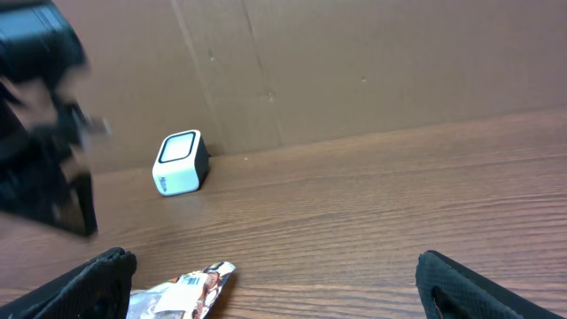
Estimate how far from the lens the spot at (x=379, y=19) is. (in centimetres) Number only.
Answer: 50.2
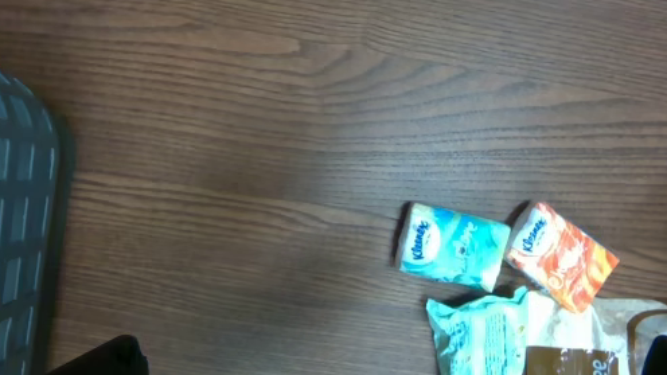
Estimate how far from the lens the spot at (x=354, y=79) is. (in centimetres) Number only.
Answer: 34.0
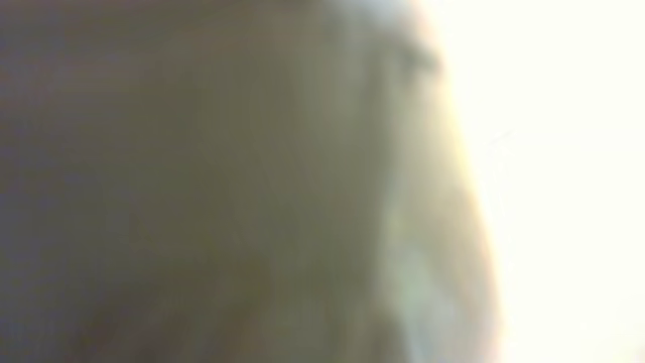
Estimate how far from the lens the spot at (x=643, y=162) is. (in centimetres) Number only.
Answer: 25.7
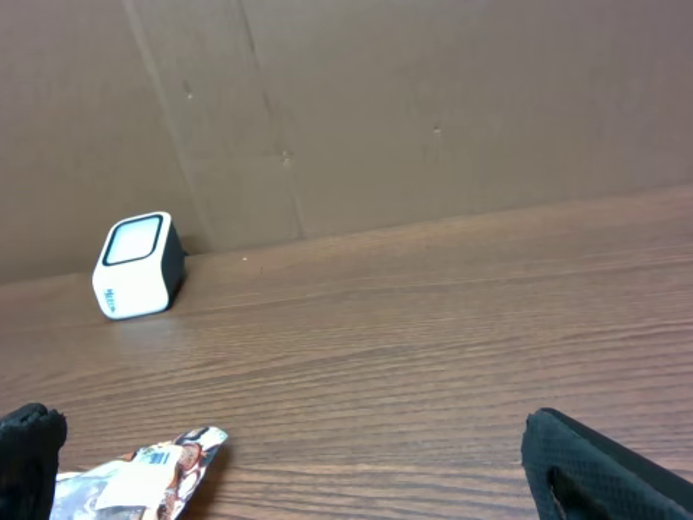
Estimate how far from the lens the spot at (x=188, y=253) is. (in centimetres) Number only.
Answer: 70.2
